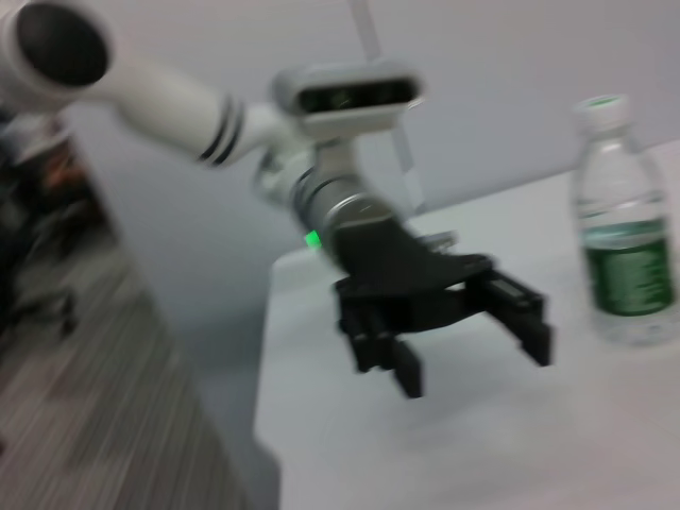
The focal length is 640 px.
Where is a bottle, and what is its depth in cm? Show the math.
Position in the image: (622, 223)
Opposite edges: (598, 96), (647, 345)
Span in the image = √((647 - 598)² + (345 - 96)²) = 254 px
True span ≈ 17.8 cm
Distance = focal length · true span / span in the image = 640 · 17.8 / 254 = 44.9 cm
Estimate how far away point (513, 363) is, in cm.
49.0
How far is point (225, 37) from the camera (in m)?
0.777
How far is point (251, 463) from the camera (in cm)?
102.9
